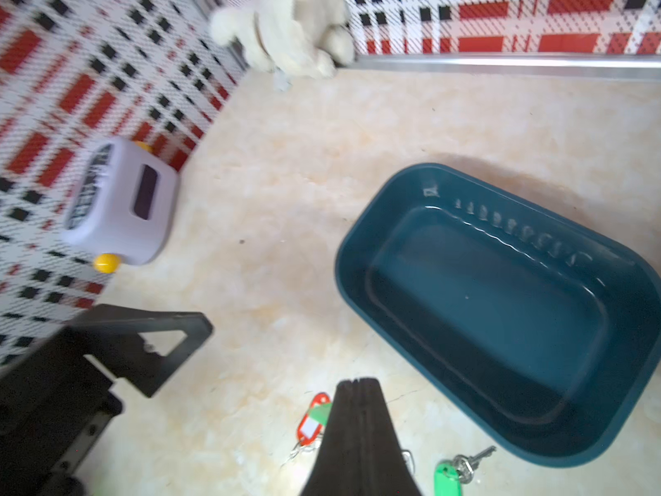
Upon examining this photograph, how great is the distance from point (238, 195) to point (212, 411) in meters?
0.31

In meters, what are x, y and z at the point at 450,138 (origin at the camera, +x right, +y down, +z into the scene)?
(0.164, -0.138, 0.361)

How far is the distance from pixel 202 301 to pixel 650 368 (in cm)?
48.7

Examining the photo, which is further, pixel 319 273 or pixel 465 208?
pixel 319 273

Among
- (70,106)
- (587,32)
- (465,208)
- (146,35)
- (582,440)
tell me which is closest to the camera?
(582,440)

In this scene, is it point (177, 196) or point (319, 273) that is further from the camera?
point (177, 196)

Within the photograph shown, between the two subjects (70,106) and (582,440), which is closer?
(582,440)

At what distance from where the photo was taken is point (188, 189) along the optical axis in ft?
1.85

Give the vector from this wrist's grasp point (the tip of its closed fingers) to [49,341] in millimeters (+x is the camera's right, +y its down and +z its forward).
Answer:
(-164, -1, 74)

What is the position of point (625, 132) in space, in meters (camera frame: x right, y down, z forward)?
(0.322, -0.118, 0.271)

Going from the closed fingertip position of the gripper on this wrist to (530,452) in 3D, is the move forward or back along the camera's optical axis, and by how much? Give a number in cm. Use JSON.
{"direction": "forward", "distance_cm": 8.1}

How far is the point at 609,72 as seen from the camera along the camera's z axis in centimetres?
30.8

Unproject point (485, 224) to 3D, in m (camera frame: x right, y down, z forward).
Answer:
(0.173, -0.024, 0.294)

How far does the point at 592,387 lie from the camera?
0.20m

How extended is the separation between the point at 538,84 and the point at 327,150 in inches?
11.86

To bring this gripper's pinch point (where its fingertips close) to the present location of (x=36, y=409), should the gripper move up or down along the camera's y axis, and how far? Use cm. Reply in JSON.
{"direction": "down", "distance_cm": 2.6}

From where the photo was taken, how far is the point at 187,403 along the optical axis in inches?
15.20

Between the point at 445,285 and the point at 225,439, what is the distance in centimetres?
30.8

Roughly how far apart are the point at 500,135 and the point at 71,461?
459 millimetres

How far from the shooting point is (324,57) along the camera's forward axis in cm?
48.6

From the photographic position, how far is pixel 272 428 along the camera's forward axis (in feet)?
1.07

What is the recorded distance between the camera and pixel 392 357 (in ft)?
0.97

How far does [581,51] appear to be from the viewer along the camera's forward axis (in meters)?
0.35

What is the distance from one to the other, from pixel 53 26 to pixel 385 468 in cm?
68.9

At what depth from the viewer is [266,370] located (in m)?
0.35

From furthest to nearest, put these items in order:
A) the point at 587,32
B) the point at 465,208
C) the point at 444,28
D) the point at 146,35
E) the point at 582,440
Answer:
the point at 146,35, the point at 444,28, the point at 587,32, the point at 465,208, the point at 582,440

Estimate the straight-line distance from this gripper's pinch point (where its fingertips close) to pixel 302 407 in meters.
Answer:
0.26
